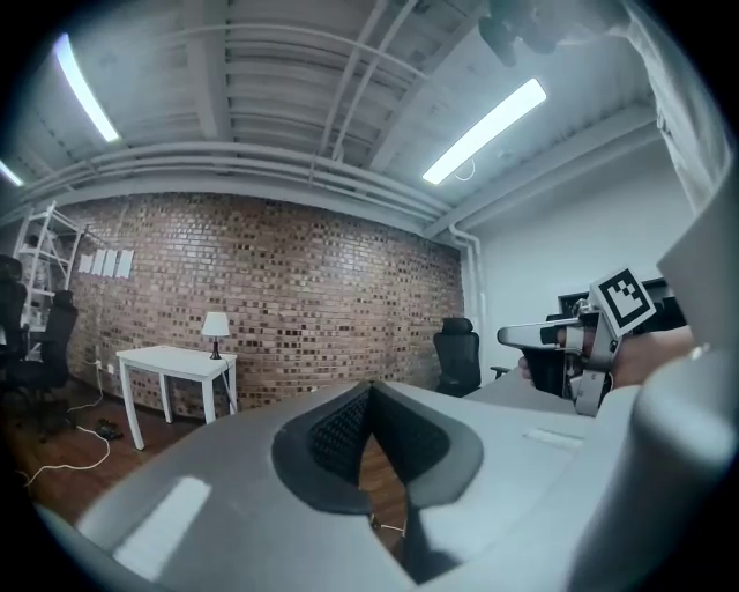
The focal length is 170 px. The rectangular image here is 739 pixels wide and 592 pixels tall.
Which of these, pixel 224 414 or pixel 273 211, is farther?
pixel 273 211

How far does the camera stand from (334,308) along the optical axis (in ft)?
5.788

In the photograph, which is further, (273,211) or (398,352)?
(398,352)

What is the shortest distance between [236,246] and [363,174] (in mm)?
1445

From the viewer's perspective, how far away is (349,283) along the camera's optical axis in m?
1.867

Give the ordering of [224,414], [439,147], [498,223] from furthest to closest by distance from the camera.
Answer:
[498,223]
[439,147]
[224,414]

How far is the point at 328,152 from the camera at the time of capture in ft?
5.014

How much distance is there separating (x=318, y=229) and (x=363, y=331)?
3.996 ft

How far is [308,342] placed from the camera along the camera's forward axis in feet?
5.296

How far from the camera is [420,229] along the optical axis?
239.1 centimetres

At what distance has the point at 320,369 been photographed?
1618 millimetres

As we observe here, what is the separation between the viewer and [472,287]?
2248 millimetres

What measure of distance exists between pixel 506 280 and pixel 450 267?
2.757ft

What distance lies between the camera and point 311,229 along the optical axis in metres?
1.771

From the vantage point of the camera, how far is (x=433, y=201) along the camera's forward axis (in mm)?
1885

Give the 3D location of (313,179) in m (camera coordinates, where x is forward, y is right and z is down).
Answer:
(1.591, -0.575, -1.224)

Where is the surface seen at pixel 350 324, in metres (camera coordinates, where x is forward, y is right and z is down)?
(1.809, -0.187, 0.300)

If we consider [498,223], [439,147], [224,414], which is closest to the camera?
[224,414]

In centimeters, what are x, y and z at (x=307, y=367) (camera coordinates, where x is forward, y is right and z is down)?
(157.2, -58.7, 69.2)

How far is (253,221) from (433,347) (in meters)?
2.624

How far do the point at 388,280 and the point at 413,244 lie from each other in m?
0.699

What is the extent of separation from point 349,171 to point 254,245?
3.870 ft
